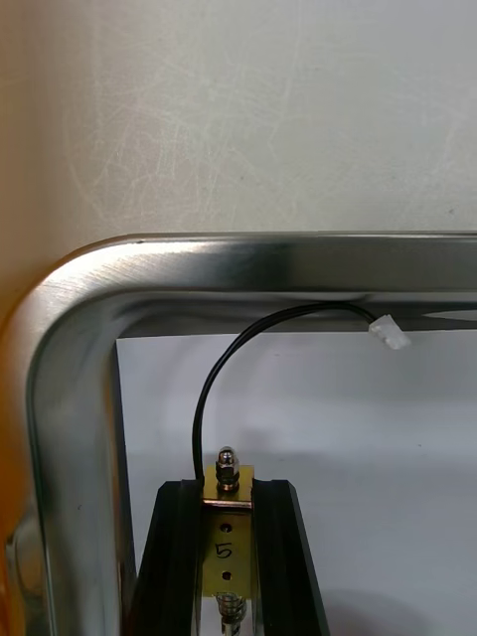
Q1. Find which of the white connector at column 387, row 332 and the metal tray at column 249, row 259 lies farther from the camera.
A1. the white connector

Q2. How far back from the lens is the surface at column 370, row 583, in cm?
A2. 12.6 centimetres

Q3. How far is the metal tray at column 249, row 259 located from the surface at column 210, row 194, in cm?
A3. 3.7 centimetres

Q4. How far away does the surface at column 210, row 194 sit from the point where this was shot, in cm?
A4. 11.0 centimetres

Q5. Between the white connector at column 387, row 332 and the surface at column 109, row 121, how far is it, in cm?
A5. 9.8 centimetres

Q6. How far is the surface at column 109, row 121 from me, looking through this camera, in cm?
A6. 10.8 centimetres

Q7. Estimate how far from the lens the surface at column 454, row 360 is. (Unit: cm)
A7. 11.4 centimetres

